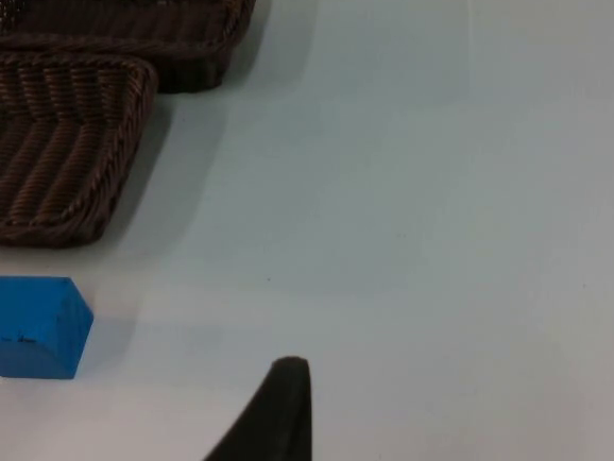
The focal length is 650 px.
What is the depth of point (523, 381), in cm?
41.6
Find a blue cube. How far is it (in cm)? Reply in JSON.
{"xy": [46, 317], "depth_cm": 40.6}
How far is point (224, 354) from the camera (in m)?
0.438
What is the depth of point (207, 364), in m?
0.434
